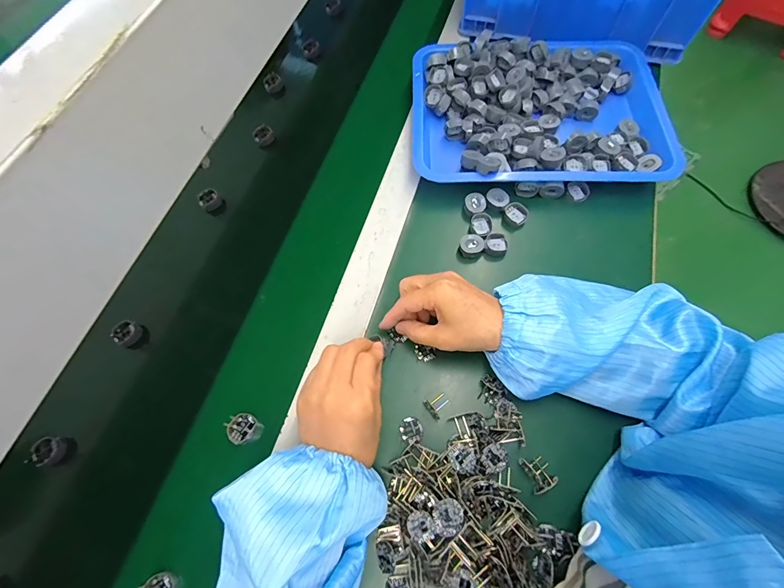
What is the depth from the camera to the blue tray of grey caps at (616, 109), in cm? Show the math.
Opposite edges: (412, 114), (668, 114)
Actual span across the view ≈ 35.2 cm
Span in pixels = 668 − 412 = 256 px
Focal length ≈ 360 px
Distance from the camera = focal length × actual span ÷ span in pixels = 360 × 35.2 ÷ 256 = 49.5 cm
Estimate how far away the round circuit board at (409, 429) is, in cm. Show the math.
Opposite edges: (411, 416), (411, 444)
Actual span across the view ≈ 2.8 cm
Span in pixels = 444 − 416 = 28 px
Distance from the camera = focal length × actual span ÷ span in pixels = 360 × 2.8 ÷ 28 = 36.0 cm
